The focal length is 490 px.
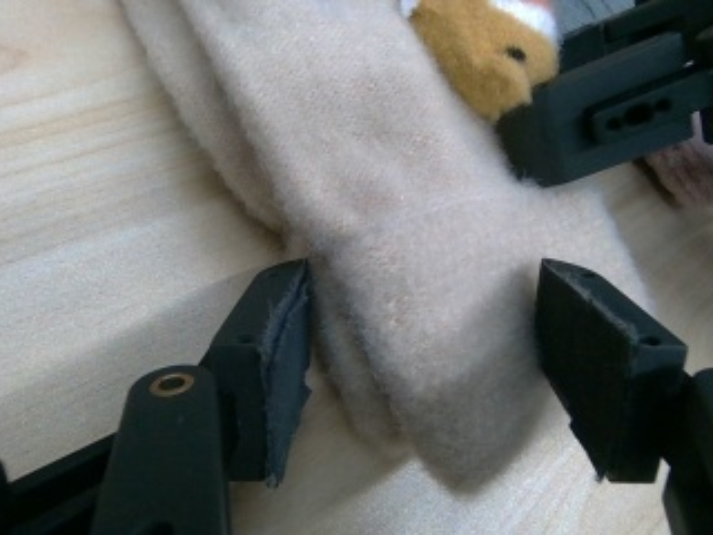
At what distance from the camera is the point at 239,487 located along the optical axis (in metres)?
0.090

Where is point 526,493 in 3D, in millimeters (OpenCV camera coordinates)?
(42, 55, 116)

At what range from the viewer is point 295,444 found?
10.1 cm

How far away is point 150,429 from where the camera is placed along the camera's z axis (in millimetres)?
56

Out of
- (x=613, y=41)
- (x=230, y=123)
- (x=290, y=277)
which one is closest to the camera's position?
(x=290, y=277)

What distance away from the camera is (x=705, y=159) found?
0.578 feet

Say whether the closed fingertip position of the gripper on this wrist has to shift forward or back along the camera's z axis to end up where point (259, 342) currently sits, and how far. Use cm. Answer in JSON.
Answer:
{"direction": "back", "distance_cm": 4.6}

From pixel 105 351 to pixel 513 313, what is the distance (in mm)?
80

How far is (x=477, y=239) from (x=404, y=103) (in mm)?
33

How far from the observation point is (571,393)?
82mm

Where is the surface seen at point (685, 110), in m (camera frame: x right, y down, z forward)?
(0.071, -0.034, 0.100)

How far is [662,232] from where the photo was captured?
17.8 cm

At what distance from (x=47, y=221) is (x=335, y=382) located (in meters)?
0.068

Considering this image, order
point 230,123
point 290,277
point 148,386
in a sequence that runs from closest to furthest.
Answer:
point 148,386
point 290,277
point 230,123

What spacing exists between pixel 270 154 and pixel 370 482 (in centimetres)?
7.2

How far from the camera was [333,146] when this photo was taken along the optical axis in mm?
98

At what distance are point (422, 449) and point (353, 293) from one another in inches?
1.37

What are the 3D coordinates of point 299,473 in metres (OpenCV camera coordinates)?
(-0.011, 0.042, 0.099)

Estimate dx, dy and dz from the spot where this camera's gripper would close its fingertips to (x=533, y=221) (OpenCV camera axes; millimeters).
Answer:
(28, -19, 3)

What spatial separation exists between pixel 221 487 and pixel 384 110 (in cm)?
7.6

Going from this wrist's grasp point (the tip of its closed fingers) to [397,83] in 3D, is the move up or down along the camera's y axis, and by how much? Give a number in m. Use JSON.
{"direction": "up", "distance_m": 0.046}

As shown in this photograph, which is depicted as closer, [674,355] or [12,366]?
[674,355]

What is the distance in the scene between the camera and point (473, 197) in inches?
4.11

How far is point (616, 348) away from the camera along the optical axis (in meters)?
0.069

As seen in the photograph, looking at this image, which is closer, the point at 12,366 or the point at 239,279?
the point at 12,366

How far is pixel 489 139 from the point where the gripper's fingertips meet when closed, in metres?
0.041
